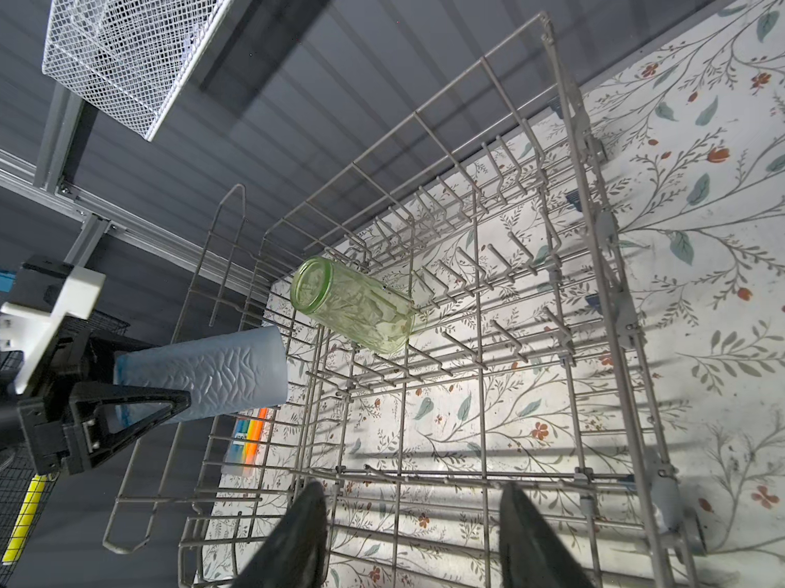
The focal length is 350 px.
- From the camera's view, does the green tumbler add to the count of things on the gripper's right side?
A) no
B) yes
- A
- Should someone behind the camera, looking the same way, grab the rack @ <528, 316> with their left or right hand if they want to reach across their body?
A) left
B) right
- A
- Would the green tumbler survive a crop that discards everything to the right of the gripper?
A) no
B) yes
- B
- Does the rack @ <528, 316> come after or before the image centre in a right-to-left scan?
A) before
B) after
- A
